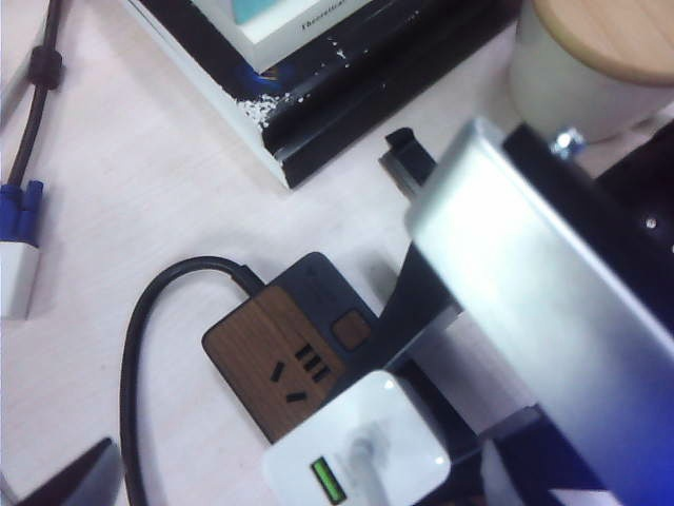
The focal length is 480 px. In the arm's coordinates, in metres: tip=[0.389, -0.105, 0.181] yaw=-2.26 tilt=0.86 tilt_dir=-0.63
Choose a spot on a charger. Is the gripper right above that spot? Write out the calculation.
Charger: at (359, 448)
Spot straight below the gripper: (323, 441)
Gap right in the picture ≈ 0.010 m
Gap up in the picture ≈ -0.002 m
Picture right, in the arm's axes = (cos(yaw), sin(yaw)) = (cos(-2.26), sin(-2.26)) = (-0.636, -0.772)
Picture up, in the arm's axes = (-sin(yaw), cos(yaw)) = (0.772, -0.636)
Move = gap right · picture right + gap up · picture up = 0.010 · (-0.636, -0.772) + (-0.002) · (0.772, -0.636) = (-0.008, -0.006) m
New position = tip + move = (0.389, -0.105) + (-0.008, -0.006) = (0.381, -0.111) m
Distance to move = √((-0.008)² + (-0.006)²) = 0.010 m
Lined up (within 0.02 m)? 0.010 < 0.02, so yes
